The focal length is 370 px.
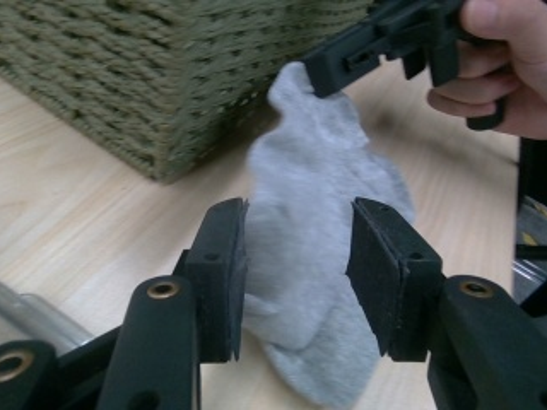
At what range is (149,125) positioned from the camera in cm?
16.9

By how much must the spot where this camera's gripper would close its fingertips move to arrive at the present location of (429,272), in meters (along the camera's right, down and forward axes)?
(0.024, 0.006, -0.041)

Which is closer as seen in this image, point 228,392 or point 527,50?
point 228,392

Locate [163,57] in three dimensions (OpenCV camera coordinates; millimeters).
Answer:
(-42, -56, 139)

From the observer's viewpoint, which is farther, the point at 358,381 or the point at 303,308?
the point at 358,381

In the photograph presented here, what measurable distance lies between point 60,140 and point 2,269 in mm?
74

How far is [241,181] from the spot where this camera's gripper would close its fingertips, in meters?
0.103

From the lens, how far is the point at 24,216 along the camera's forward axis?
15.8 centimetres

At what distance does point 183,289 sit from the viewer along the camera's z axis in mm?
67

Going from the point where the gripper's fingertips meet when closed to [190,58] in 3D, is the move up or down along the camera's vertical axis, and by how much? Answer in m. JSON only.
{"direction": "up", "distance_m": 0.067}

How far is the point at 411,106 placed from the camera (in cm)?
33.2

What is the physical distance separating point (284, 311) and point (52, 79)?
0.526 feet

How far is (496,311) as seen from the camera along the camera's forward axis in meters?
0.063

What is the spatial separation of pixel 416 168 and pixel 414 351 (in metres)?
0.221

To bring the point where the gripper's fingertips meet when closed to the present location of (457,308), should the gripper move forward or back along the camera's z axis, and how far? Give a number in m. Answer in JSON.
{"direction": "back", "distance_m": 0.049}

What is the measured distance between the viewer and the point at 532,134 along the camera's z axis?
253 millimetres

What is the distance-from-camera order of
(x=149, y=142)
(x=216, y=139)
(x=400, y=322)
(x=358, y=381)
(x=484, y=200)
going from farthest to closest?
(x=484, y=200)
(x=216, y=139)
(x=149, y=142)
(x=358, y=381)
(x=400, y=322)

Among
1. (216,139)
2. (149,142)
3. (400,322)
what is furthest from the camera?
(216,139)

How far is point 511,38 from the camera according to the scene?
0.189 meters

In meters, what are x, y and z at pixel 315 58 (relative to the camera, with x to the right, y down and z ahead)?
(0.021, -0.075, 0.191)

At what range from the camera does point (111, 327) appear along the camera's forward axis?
14.3 centimetres

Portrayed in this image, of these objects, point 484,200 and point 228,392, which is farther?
point 484,200

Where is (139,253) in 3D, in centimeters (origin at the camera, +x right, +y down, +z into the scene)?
(-6.1, 2.2, 16.5)

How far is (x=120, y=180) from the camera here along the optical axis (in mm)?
186

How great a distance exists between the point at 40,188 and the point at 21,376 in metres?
0.142

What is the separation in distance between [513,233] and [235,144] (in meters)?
0.207

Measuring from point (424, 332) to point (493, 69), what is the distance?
20.4 cm
